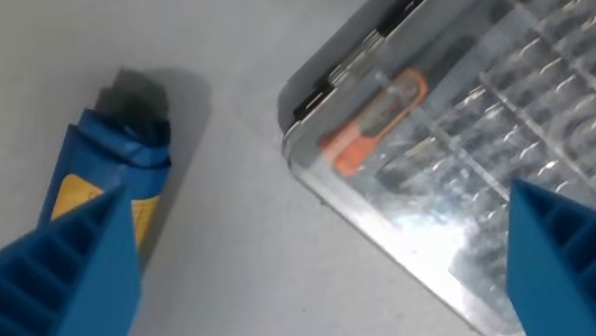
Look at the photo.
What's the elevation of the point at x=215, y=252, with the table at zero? ~0 mm
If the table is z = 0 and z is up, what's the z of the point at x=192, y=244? ~0 mm
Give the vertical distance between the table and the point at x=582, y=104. ~18 mm
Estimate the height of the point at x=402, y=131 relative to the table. ~18 mm
